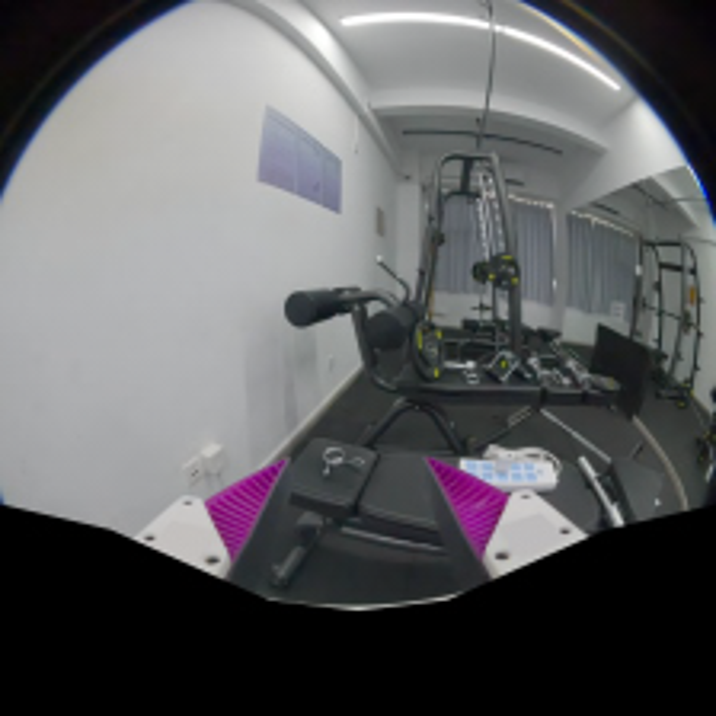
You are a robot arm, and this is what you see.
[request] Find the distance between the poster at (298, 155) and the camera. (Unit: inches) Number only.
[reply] 47.5
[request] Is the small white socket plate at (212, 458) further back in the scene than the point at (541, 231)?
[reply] No
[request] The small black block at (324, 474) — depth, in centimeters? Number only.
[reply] 71.8
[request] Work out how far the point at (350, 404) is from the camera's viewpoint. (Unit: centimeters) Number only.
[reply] 218.4
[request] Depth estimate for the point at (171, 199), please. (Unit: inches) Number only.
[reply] 23.8
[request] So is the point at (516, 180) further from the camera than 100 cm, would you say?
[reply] Yes
